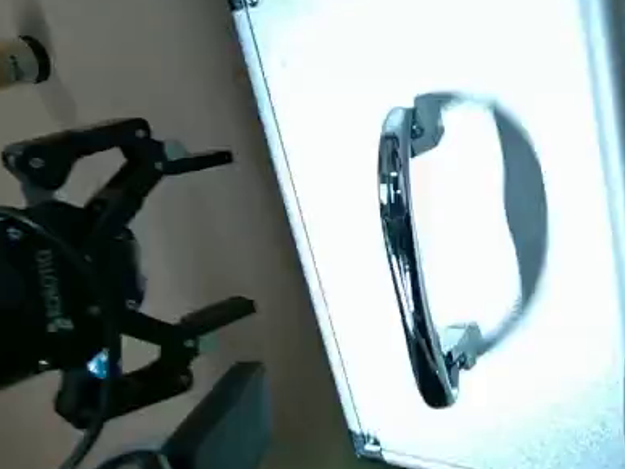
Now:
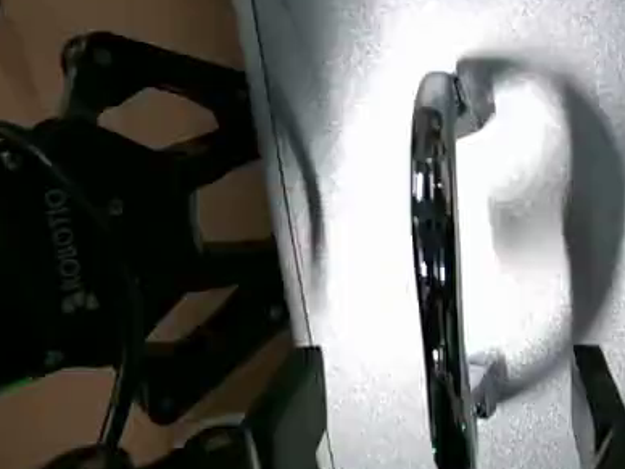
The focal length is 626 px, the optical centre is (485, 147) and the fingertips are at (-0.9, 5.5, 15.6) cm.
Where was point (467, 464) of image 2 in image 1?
[445, 399]
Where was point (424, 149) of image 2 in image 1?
[387, 165]
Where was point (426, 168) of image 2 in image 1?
[388, 180]
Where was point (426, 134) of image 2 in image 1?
[389, 154]
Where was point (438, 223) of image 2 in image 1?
[399, 220]
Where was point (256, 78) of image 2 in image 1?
[270, 126]
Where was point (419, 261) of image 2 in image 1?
[389, 252]
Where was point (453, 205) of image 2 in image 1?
[409, 205]
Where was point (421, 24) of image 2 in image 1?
[385, 74]
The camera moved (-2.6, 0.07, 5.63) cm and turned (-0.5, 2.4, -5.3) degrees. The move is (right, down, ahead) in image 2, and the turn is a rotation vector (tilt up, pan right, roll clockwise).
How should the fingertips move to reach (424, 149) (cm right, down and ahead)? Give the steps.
Same point in image 1: (387, 165)
Lens distortion: small
Without the rotation = (387, 165) rotated by (0.5, -2.4, 5.3) degrees = (359, 149)
Disparity in x = 359 - 424 = -65 px
Pixels from centre = 359 - 485 = -126 px
Depth = (focal length * move right - pixels from centre * move ahead) / disparity = (626 * (-2.6) - (-126) * 5.63) / (-65) = (-1627.6 - (-709.38)) / (-65) = -918.22 / (-65) = 14.1 cm
Right of the camera = (x - centre x) * depth / focal length = (424 - 485) * 14.1 / 626 = -1.4 cm
Down from the camera = (y - centre y) * depth / focal length = (149 - 147) * 14.1 / 626 = 0.0 cm
From the fingertips = (right, down, depth) - fingertips = (-1.4, 0.0, 14.1) - (-0.9, 5.5, 15.6) = (-0.5, -5.5, -1.5) cm
Would closing now pinch that exact spot? no
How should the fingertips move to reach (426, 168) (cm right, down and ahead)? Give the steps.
Same point in image 1: (388, 180)
Lens distortion: small
Without the rotation = (388, 180) rotated by (0.5, -2.4, 5.3) degrees = (359, 164)
Disparity in x = 359 - 426 = -67 px
Pixels from centre = 359 - 485 = -126 px
Depth = (focal length * move right - pixels from centre * move ahead) / disparity = (626 * (-2.6) - (-126) * 5.63) / (-67) = (-1627.6 - (-709.38)) / (-67) = -918.22 / (-67) = 13.7 cm
Right of the camera = (x - centre x) * depth / focal length = (426 - 485) * 13.7 / 626 = -1.3 cm
Down from the camera = (y - centre y) * depth / focal length = (168 - 147) * 13.7 / 626 = 0.5 cm
From the fingertips = (right, down, depth) - fingertips = (-1.3, 0.5, 13.7) - (-0.9, 5.5, 15.6) = (-0.4, -5.0, -1.9) cm
Would closing now pinch that exact spot? no
